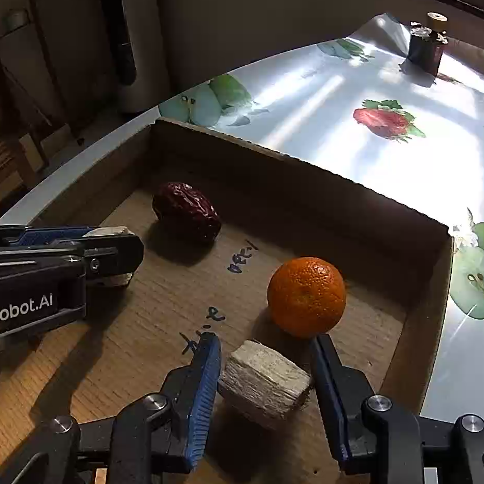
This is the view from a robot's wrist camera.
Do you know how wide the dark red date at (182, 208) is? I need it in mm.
27 mm.
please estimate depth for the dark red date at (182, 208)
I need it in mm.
165 mm.
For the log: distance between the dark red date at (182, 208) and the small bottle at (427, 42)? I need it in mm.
460 mm.
